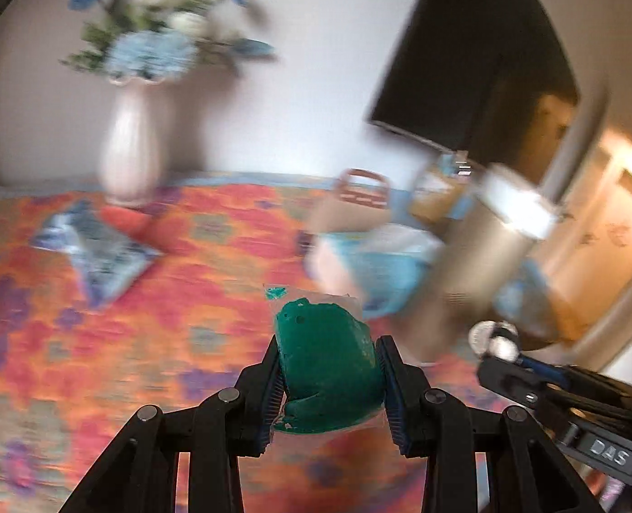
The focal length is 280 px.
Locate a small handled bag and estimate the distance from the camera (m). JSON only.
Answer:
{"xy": [355, 204], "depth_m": 0.346}

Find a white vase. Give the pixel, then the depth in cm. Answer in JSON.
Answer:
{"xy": [128, 149], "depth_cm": 25.5}

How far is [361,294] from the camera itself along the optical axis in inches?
9.69

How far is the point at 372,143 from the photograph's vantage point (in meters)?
0.57

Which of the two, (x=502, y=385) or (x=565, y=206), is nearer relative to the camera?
(x=502, y=385)

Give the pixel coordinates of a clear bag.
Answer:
(325,354)

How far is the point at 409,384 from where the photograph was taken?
0.08 meters

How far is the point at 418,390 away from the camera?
0.249ft

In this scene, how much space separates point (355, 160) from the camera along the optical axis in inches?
22.93

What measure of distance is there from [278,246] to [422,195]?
1.209 ft

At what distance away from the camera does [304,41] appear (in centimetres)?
36.5

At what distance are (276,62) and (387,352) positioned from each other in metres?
0.46

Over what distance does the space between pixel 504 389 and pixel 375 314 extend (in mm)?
175

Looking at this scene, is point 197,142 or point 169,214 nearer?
point 169,214

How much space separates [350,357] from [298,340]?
18 mm

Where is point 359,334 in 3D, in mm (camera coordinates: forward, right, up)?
(95, 15, -28)

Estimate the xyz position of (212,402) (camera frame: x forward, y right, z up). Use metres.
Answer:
(0.069, -0.031, -0.042)

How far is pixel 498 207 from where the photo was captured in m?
0.17

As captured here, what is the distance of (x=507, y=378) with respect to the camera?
0.11 m

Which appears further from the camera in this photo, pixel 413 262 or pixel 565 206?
pixel 565 206
